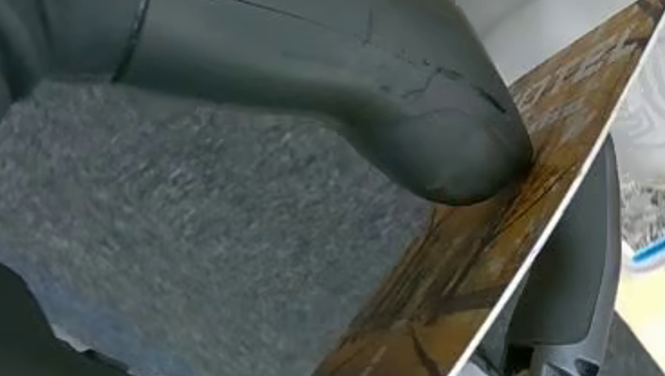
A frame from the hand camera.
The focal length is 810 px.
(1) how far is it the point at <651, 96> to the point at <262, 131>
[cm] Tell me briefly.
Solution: About 97.5cm, straight-line.
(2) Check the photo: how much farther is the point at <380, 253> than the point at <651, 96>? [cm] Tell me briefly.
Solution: The point at <380, 253> sits 109.6cm further back.
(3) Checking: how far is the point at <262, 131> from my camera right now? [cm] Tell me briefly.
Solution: It's about 113.5cm away.
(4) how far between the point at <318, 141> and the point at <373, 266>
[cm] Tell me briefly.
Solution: I get 25.1cm.
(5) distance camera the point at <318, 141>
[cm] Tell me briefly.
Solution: Estimated at 113.9cm.
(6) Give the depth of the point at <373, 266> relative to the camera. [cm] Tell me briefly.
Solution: Its depth is about 128.8cm.
